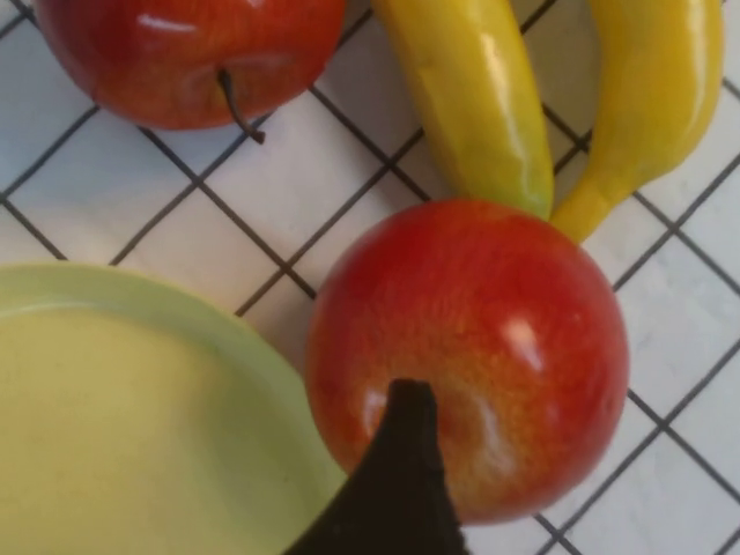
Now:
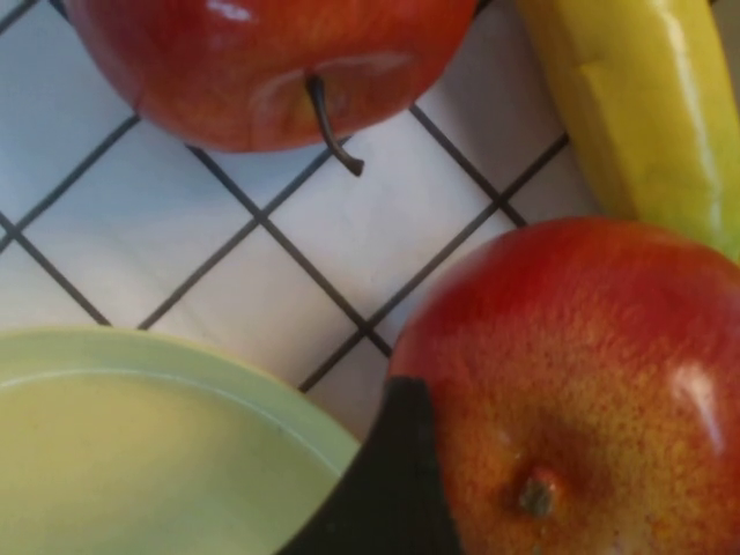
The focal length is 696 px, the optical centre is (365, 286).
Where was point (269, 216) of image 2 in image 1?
[205, 181]
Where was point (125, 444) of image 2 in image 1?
[92, 366]
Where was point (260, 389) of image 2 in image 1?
[199, 314]
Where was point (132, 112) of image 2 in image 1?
[92, 103]
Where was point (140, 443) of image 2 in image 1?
[104, 364]
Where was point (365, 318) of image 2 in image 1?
[285, 260]
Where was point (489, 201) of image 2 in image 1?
[378, 164]
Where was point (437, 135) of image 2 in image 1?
[335, 114]
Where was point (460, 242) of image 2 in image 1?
[356, 197]
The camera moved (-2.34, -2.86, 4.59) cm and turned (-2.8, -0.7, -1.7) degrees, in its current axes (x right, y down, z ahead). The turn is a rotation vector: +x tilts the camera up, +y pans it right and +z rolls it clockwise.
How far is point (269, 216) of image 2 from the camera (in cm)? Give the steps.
Same point in image 1: (205, 181)
Lens distortion: small
Without the rotation = (205, 181) rotated by (2.8, 0.7, 1.7) degrees = (216, 142)
Parallax in y = 142 − 216 = -74 px
Pixels from centre = 142 − 286 = -144 px
Depth = (focal length × move down − pixels from centre × move ahead) / parallax = (696 × (-2.86) − (-144) × 4.59) / (-74) = (-1990.56 − (-660.96)) / (-74) = -1329.6 / (-74) = 18.0 cm
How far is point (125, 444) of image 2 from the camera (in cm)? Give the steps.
Same point in image 1: (92, 366)
Lens distortion: small
Without the rotation = (92, 366) rotated by (2.8, 0.7, 1.7) degrees = (101, 323)
Parallax in y = 323 − 444 = -121 px
Pixels from centre = 323 − 286 = 37 px
Depth = (focal length × move down − pixels from centre × move ahead) / parallax = (696 × (-2.86) − 37 × 4.59) / (-121) = (-1990.56 − 169.83) / (-121) = -2160.39 / (-121) = 17.9 cm
